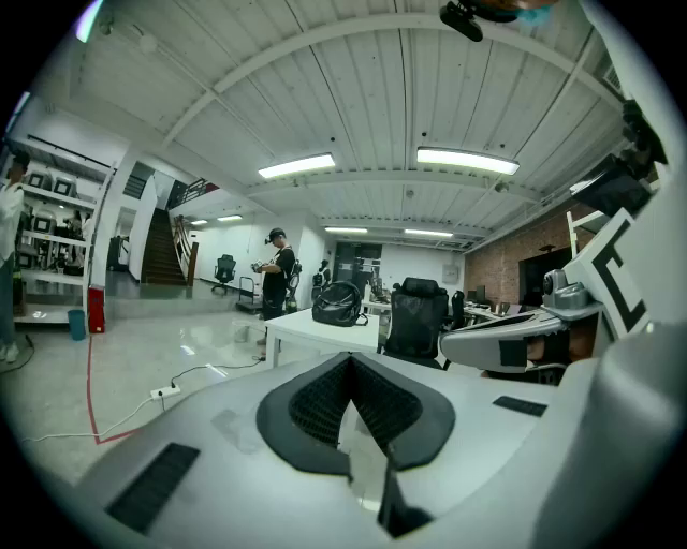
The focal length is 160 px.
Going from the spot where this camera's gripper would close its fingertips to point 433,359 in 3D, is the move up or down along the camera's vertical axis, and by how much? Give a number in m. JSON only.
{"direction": "down", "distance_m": 0.714}

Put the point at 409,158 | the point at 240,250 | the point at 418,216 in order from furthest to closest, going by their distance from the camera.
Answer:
the point at 240,250, the point at 418,216, the point at 409,158

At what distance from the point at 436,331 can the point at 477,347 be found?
56.72 inches

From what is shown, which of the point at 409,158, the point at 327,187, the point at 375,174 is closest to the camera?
the point at 409,158

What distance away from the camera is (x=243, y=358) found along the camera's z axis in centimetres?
158.4

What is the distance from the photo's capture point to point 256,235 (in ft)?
14.248

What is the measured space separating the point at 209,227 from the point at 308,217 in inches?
162.04

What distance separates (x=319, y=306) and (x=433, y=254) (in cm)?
468.8

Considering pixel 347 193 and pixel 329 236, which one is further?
pixel 329 236

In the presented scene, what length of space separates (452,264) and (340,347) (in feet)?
16.561

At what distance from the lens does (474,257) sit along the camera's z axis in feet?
13.848

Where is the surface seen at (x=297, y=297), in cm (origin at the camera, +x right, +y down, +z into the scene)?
(-130.3, 62.0, 417.3)

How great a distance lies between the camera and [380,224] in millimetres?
4256

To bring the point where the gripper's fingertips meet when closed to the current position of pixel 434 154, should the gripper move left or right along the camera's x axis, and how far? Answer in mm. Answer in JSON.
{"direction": "right", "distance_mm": 917}

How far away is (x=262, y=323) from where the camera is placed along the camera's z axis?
113.50 inches

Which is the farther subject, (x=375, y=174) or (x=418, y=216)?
(x=418, y=216)

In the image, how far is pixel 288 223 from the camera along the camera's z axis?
13.560ft

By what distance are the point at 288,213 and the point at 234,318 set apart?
296.2cm

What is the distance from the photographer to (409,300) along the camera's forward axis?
143.4 cm

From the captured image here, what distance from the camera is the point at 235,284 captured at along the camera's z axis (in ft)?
14.364

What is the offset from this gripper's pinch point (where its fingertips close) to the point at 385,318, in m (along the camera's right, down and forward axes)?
(0.832, 0.922, 3.295)

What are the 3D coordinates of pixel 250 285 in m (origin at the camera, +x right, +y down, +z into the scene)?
(-2.405, 0.289, 3.701)

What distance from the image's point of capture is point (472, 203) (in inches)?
101.58

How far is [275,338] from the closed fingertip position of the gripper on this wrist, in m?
0.835

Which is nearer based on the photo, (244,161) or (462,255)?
(244,161)

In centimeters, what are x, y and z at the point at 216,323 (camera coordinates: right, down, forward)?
(-231.1, 87.1, 235.4)

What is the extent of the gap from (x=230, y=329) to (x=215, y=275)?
2.540 metres
